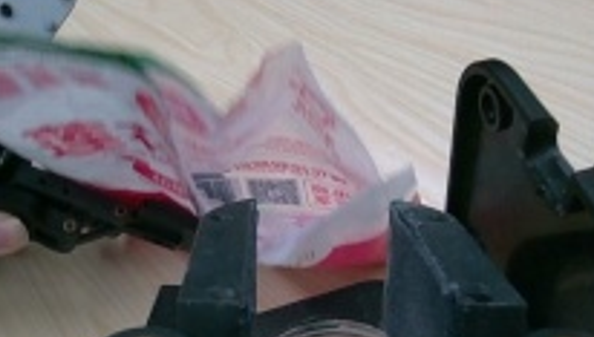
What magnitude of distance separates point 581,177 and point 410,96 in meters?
0.266

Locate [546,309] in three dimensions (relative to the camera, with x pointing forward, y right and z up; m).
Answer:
(0.130, 0.052, -0.030)

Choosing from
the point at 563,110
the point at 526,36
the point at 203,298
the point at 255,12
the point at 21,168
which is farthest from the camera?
the point at 255,12

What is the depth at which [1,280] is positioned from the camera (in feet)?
1.066

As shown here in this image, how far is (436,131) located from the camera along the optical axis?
0.346 metres

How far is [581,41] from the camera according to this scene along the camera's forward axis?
1.230 feet

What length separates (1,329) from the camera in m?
0.303

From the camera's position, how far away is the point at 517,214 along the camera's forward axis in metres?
0.136

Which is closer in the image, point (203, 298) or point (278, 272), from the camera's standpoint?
point (203, 298)

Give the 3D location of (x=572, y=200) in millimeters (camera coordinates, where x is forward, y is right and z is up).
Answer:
(109, 47, -6)

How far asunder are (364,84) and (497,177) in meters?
0.244

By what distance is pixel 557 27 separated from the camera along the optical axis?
0.386 meters

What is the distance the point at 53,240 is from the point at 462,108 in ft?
0.618

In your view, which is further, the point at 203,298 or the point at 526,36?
the point at 526,36

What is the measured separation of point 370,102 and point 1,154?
20.7 cm

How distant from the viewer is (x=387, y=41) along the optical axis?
1.334 ft

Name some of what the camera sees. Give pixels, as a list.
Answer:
- bag [295, 156]

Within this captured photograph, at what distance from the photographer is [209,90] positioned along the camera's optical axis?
15.90 inches
